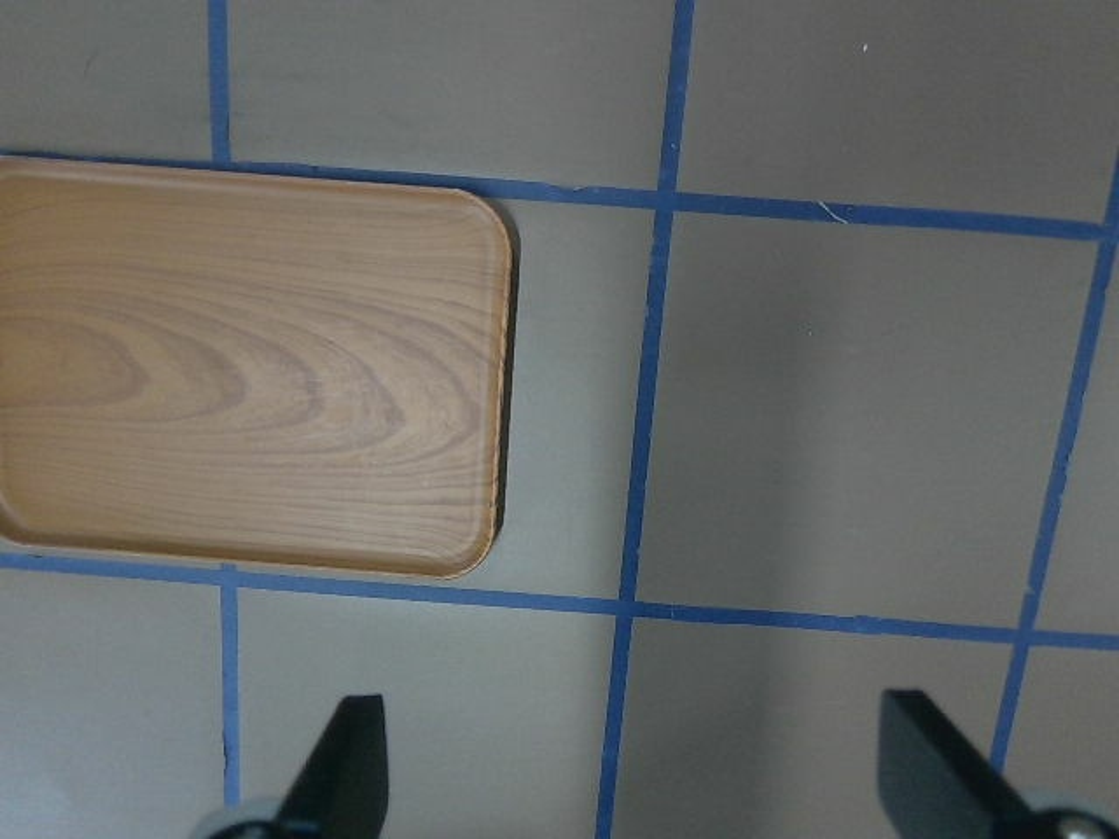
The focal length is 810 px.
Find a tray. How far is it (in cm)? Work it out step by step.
Location: (254, 362)
Edges: (233, 559), (260, 177)
Span in pixels = √((260 - 233)² + (559 - 177)²) = 383 px
Real span ≈ 22.5 cm
Depth = focal length × real span / span in pixels = 810 × 22.5 / 383 = 47.6 cm
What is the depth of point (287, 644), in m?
0.506
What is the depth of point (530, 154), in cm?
43.9
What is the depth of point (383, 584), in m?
0.495
